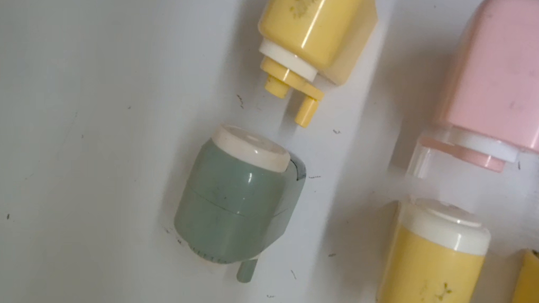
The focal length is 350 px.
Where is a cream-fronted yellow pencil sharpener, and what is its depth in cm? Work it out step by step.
Position in the image: (442, 240)
Edge pixels: (383, 275), (470, 297)
Size in the image = sqrt((470 - 383)^2 + (297 - 275)^2) = 90 px
Real size ≈ 4.3 cm
Distance = focal length * real size / size in the image = 350 * 4.3 / 90 = 16.7 cm
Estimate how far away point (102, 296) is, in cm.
32.1
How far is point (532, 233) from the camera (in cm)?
23.5
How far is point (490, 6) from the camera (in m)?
0.16
